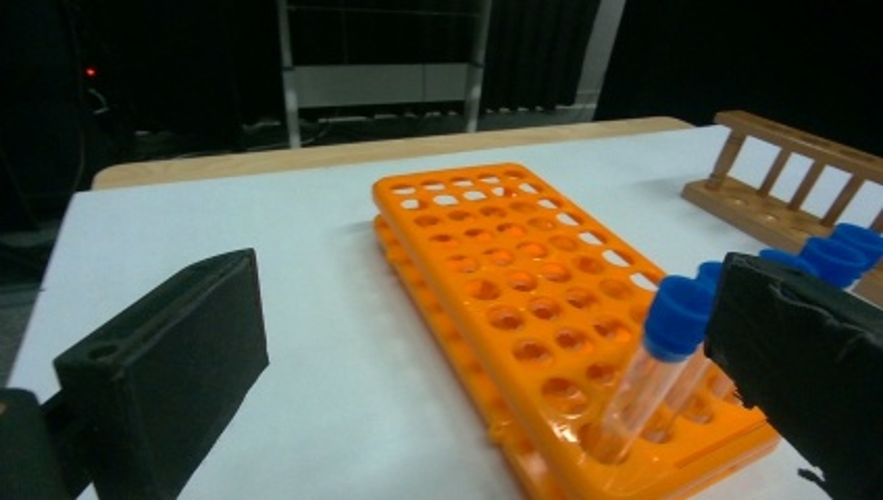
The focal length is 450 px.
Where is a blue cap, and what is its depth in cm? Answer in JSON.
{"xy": [679, 313], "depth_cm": 11.0}
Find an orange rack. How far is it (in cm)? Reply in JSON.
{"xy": [532, 286], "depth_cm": 23.8}
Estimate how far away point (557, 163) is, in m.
0.49
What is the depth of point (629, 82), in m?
1.51
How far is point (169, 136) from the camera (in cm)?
181.3
